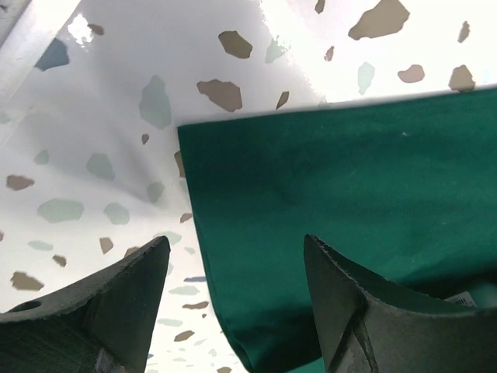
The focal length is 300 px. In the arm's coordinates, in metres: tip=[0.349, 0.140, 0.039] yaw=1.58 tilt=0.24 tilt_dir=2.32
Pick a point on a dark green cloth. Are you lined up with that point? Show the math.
Dark green cloth: at (392, 182)
Where the gripper would land: (231, 212)
Error right in the image ≈ 0.087 m
Error up in the image ≈ 0.014 m
Image right, in the arm's axes = (cos(yaw), sin(yaw)) = (cos(1.58), sin(1.58)) = (-0.009, 1.000)
Image up, in the arm's axes = (-sin(yaw), cos(yaw)) = (-1.000, -0.009)
Move = error right * image right + error up * image up = 0.087 * (-0.009, 1.000) + 0.014 * (-1.000, -0.009) = (-0.015, 0.087) m
Goal = tip + move = (0.349, 0.140) + (-0.015, 0.087) = (0.334, 0.227) m
Length of the move = sqrt((-0.015)^2 + 0.087^2) = 0.088 m
Lined up (within 0.02 m)? 0.088 >= 0.02, so no
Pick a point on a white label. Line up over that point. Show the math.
White label: at (463, 298)
Where the gripper would land: (231, 212)
Error right in the image ≈ 0.211 m
Error up in the image ≈ -0.138 m
Image right, in the arm's axes = (cos(yaw), sin(yaw)) = (cos(1.58), sin(1.58)) = (-0.009, 1.000)
Image up, in the arm's axes = (-sin(yaw), cos(yaw)) = (-1.000, -0.009)
Move = error right * image right + error up * image up = 0.211 * (-0.009, 1.000) + (-0.138) * (-1.000, -0.009) = (0.136, 0.212) m
Goal = tip + move = (0.349, 0.140) + (0.136, 0.212) = (0.485, 0.352) m
Length of the move = sqrt(0.136^2 + 0.212^2) = 0.252 m
Lined up to begin with (within 0.02 m)? 0.252 >= 0.02, so no
